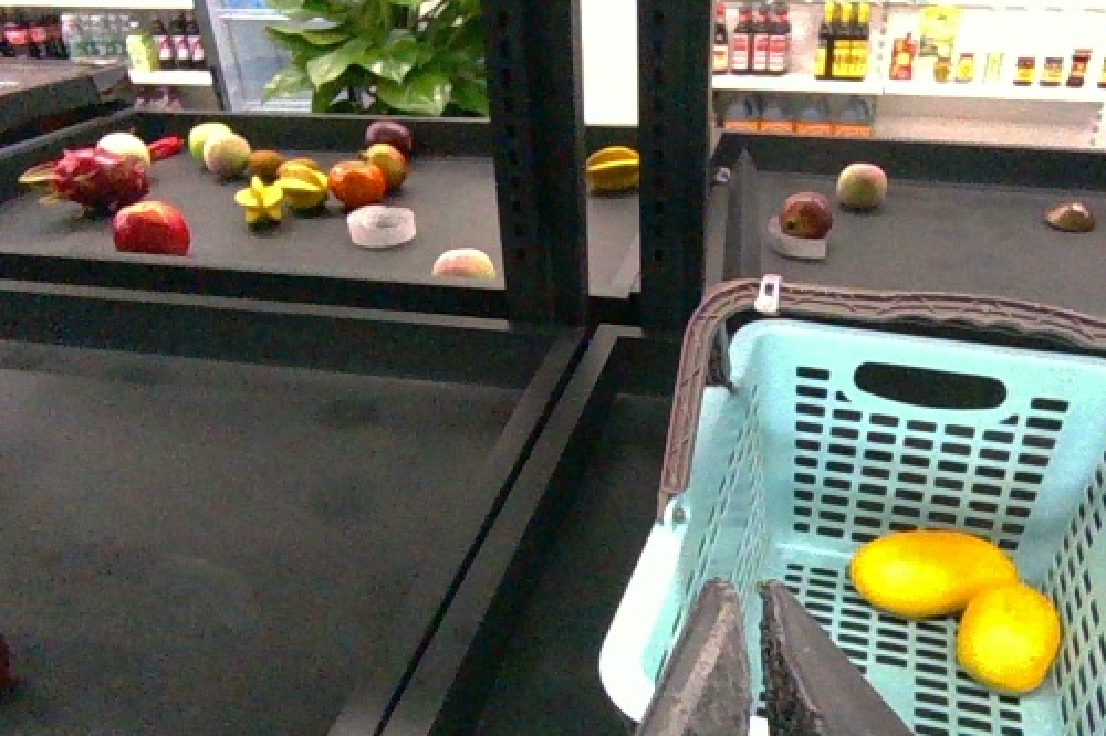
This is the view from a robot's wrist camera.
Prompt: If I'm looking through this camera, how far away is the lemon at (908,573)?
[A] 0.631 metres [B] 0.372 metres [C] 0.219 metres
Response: [A]

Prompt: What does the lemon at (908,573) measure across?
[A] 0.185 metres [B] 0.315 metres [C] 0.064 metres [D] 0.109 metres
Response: [C]

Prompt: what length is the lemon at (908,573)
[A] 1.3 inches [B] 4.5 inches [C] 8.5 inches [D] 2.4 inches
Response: [B]

